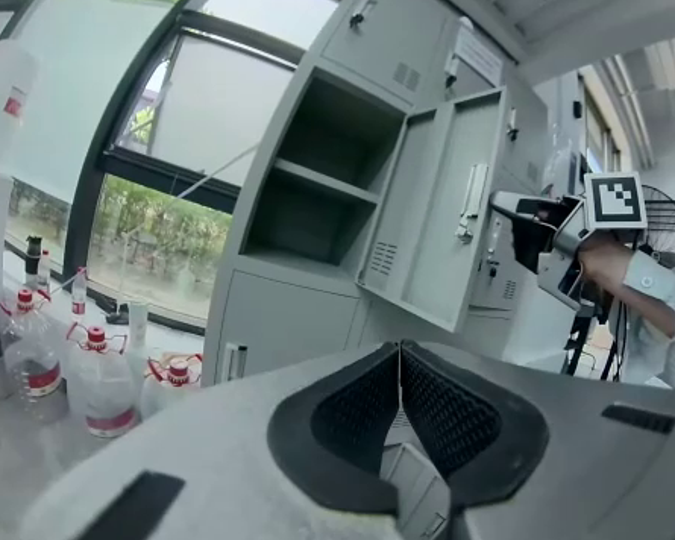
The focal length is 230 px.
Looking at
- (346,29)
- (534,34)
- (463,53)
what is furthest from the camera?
(534,34)

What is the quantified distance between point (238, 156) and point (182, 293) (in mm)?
813

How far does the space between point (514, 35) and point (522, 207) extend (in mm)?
1970

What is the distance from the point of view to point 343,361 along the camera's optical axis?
0.320 feet

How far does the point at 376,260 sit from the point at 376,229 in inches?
2.62

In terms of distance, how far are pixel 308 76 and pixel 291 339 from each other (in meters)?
0.550

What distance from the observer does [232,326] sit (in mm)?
452

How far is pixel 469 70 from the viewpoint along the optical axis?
0.458 metres

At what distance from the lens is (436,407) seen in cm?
8.1

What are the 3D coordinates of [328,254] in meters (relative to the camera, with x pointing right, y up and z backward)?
(-0.035, 0.058, -0.865)

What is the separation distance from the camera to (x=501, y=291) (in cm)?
62.7

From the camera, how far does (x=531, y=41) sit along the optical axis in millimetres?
803

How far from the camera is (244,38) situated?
0.882 m

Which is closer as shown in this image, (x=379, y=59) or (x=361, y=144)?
(x=379, y=59)

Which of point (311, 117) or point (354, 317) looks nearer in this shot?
point (354, 317)

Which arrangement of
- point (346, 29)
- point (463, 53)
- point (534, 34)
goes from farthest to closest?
point (534, 34)
point (463, 53)
point (346, 29)

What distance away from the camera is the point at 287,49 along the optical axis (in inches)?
37.04

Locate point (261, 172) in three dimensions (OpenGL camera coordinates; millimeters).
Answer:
(-150, 179, -414)

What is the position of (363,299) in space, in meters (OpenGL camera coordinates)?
(0.055, -0.066, -0.507)

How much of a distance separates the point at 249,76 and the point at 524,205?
55.63 inches

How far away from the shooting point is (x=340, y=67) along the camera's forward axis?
395 millimetres

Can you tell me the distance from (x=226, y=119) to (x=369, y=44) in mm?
913

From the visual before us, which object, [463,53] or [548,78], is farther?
[548,78]
